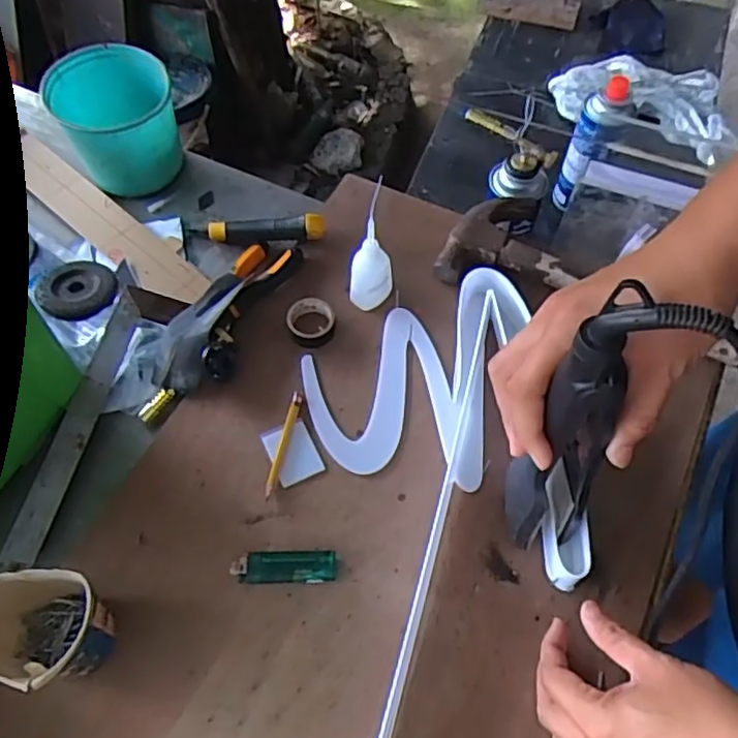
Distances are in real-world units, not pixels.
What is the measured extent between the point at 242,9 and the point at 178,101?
27.2 centimetres

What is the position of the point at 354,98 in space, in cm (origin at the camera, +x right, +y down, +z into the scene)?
(-4.0, -71.3, 172.8)

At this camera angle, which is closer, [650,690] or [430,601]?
[650,690]

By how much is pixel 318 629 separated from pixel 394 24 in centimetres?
200.5

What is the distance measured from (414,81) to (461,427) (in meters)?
1.585

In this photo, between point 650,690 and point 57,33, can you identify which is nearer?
point 650,690

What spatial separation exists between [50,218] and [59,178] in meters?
0.052

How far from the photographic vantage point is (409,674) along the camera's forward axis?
18.70 inches

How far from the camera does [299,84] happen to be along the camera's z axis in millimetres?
1705

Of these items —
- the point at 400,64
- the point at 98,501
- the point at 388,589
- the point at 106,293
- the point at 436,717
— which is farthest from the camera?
the point at 400,64

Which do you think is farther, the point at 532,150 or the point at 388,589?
the point at 532,150

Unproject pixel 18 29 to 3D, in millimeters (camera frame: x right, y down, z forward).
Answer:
(-762, -738, 1424)

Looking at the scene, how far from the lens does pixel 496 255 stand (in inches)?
25.15

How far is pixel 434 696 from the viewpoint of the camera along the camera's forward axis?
1.539 ft

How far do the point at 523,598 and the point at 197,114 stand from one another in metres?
1.209

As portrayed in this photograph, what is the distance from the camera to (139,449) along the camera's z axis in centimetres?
59.2

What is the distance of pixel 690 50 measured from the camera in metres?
1.130

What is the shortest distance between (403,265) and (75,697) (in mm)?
461

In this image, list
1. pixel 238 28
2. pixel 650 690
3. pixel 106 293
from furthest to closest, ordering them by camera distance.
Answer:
pixel 238 28 > pixel 106 293 > pixel 650 690

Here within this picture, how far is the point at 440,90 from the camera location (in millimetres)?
1918

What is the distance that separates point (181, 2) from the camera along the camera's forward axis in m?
1.366

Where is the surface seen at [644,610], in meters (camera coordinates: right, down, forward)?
(0.209, 0.183, 0.497)

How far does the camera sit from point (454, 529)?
1.747ft
